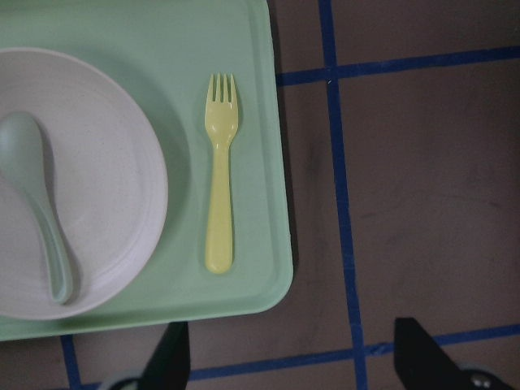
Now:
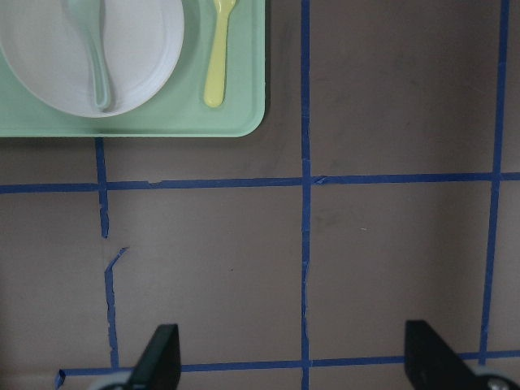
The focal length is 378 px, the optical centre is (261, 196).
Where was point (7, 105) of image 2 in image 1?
out of view
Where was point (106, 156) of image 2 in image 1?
[76, 350]
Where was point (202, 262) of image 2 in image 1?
out of view
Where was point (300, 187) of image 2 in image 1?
[350, 361]
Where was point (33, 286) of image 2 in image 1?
out of view
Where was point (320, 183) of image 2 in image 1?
[378, 353]
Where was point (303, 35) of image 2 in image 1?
[336, 159]
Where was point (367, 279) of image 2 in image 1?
out of view
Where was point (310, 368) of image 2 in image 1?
out of view
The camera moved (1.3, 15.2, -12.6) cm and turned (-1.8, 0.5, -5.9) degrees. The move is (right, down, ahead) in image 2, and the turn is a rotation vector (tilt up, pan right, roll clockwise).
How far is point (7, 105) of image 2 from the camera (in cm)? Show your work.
In image 1: out of view, so can't triangulate
Estimated depth ≈ 42.7 cm
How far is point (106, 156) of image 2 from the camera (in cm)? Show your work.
In image 1: (76, 350)
Lens distortion: small
With the camera's turn undone = (76, 350) rotated by (1.8, -0.5, 5.9) degrees = (60, 317)
Disparity in y = 317 − 156 = 161 px
Pixels from centre = 317 − 196 = 121 px
Depth = (focal length × move down − pixels from centre × move ahead) / disparity = (378 × 15.2 − 121 × (-12.6)) / 161 = (5745.6 − (-1524.6)) / 161 = 7270.2 / 161 = 45.2 cm
